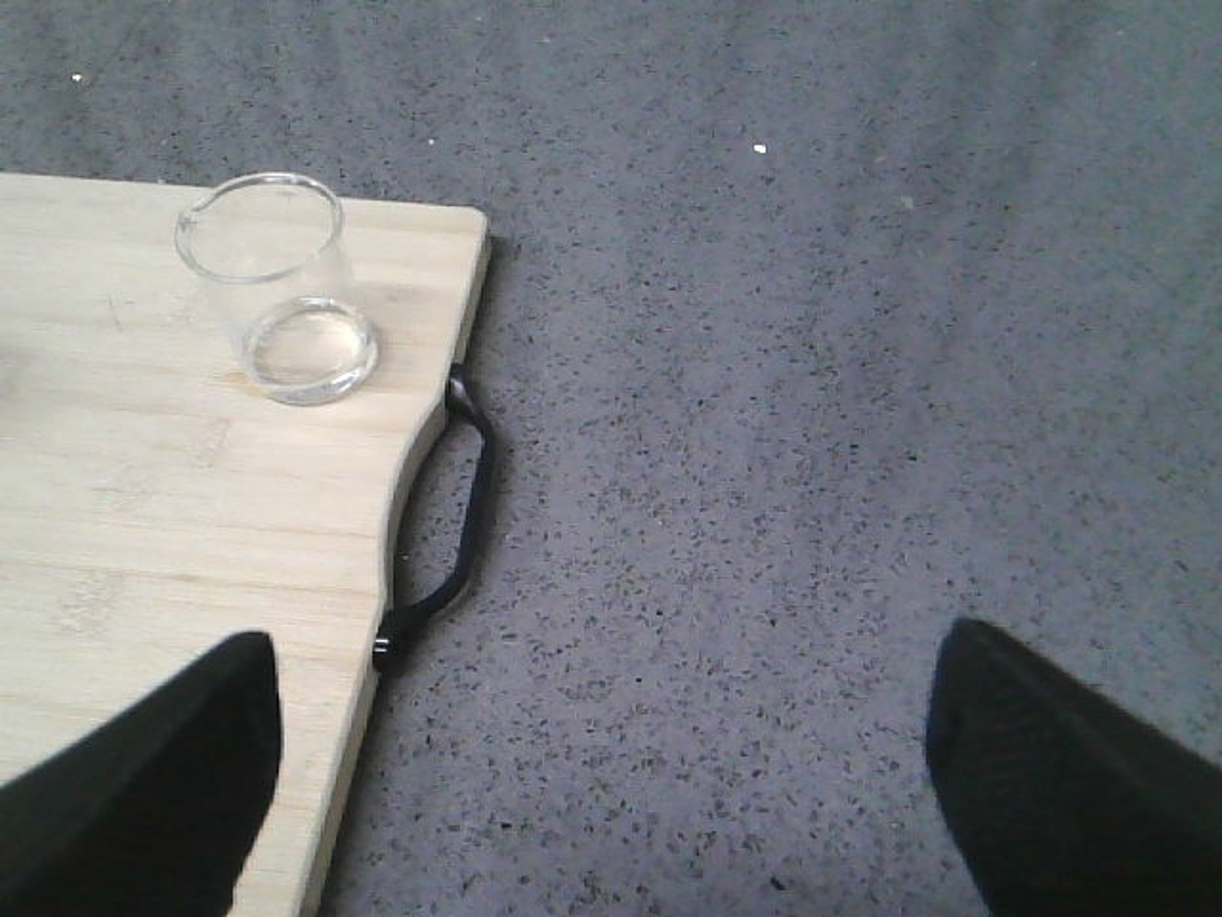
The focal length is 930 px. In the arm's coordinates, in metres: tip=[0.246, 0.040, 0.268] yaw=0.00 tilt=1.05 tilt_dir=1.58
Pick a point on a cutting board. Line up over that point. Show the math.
Cutting board: pixel (184, 511)
Where the gripper would land: below the picture
Error right in the picture ~ -0.135 m
Error up in the picture ~ 0.122 m
Picture right, in the arm's axes = (cos(yaw), sin(yaw)) = (cos(0.00), sin(0.00)) = (1.000, 0.000)
Picture up, in the arm's axes = (-sin(yaw), cos(yaw)) = (0.000, 1.000)
Move = error right * picture right + error up * picture up = -0.135 * (1.000, 0.000) + 0.122 * (0.000, 1.000) = (-0.135, 0.122) m
Goal = tip + move = (0.246, 0.040) + (-0.135, 0.122) = (0.111, 0.162) m
Length of the move = sqrt((-0.135)**2 + 0.122**2) = 0.182 m
Already lined up (within 0.02 m)? 0.182 >= 0.02, so no
